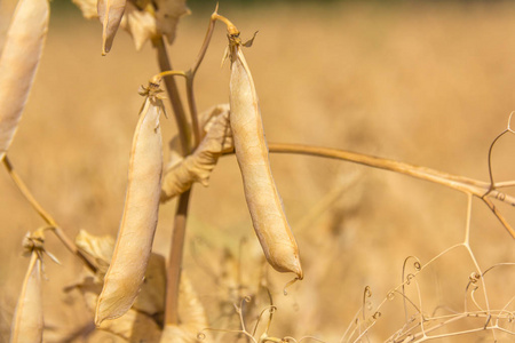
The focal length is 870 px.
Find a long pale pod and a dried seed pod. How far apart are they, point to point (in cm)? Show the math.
Long pale pod: pixel (136, 216), depth: about 21.2 cm
Dried seed pod: pixel (259, 167), depth: about 20.9 cm
Gap in the image plane: about 3.2 cm
Depth gap = 21.2 - 20.9 = 0.3 cm
Straight-line distance = sqrt(gap in the image plane^2 + depth gap^2) = sqrt(3.2^2 + 0.3^2) = 3.2 cm
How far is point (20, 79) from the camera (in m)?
0.235
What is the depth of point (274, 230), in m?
0.209
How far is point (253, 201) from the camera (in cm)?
21.0
